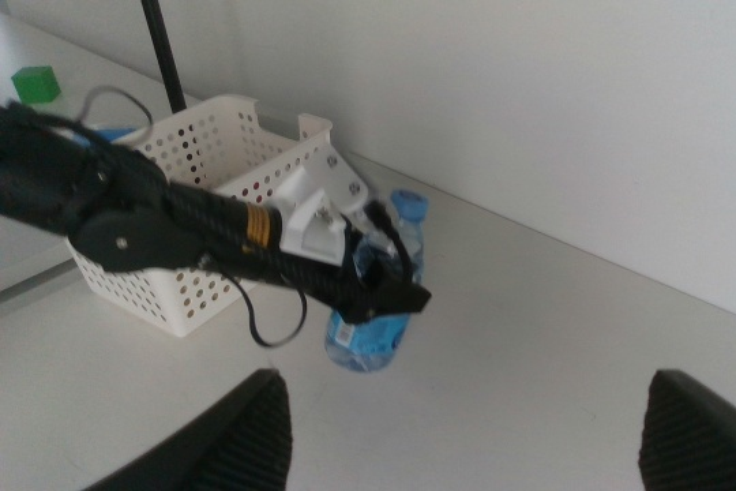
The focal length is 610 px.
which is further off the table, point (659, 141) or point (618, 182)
It's point (659, 141).
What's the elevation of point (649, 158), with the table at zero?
Its height is 161 mm.
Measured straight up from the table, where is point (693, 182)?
Its height is 149 mm.
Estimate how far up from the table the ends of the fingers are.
The drop is 336 mm.
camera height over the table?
The camera is at 428 mm.
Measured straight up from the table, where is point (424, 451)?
Its height is 0 mm.
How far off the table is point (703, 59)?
Its height is 266 mm.
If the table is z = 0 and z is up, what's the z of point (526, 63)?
It's 231 mm up.
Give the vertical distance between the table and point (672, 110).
Its height is 215 mm.
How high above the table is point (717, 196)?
It's 142 mm up.
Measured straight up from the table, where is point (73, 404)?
Its height is 0 mm.
